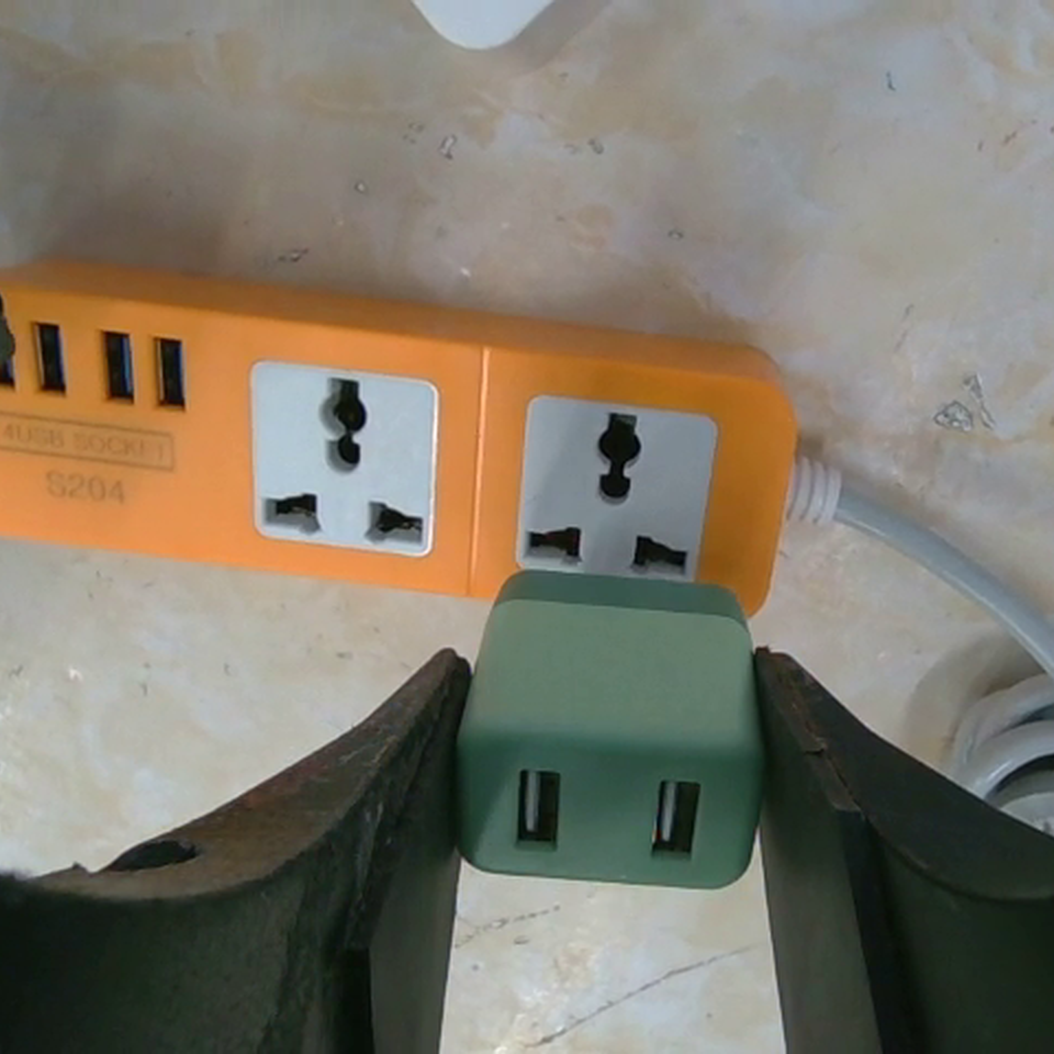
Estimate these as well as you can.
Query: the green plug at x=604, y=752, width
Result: 3.8 cm
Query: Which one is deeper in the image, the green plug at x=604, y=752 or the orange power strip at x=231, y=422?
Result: The orange power strip
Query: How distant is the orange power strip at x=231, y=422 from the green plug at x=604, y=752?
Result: 9.8 cm
